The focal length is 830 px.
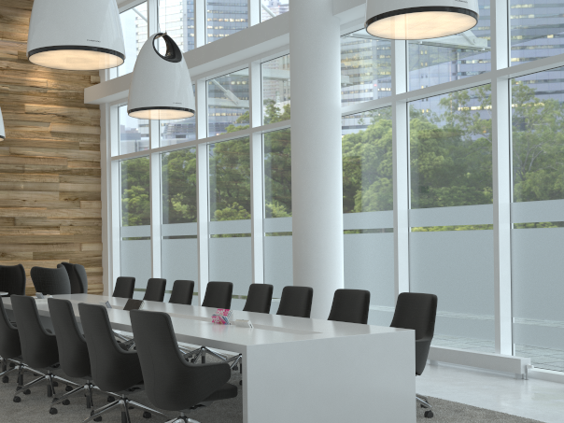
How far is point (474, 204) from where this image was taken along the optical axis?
9405mm

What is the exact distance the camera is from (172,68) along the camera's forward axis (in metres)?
10.4

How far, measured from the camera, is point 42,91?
16.1m

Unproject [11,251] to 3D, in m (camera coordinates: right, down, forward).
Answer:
(-5.19, 0.77, 15.64)

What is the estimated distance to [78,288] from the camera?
43.8 feet

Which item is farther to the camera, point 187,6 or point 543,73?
point 187,6

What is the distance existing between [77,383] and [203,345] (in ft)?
9.76

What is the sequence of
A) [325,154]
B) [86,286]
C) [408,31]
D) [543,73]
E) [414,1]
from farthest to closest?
[86,286] → [325,154] → [543,73] → [408,31] → [414,1]

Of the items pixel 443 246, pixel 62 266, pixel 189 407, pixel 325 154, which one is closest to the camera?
pixel 189 407

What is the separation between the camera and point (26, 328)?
7.28 metres

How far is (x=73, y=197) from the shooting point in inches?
644

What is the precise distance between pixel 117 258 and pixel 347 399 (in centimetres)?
1133

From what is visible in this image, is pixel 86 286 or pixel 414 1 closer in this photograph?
pixel 414 1

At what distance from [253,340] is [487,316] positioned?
436cm

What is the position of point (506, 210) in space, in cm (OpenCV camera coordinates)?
(239, 0, 896)

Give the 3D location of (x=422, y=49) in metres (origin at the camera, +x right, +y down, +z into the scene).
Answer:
(1.68, -1.94, 10.14)

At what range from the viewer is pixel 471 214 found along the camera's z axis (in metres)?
9.44

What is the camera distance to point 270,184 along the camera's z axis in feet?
41.8

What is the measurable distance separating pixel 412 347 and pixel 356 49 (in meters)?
5.89

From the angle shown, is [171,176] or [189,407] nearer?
[189,407]

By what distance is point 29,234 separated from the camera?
1582 cm

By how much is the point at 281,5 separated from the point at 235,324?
7.14m

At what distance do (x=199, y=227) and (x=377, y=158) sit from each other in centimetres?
430
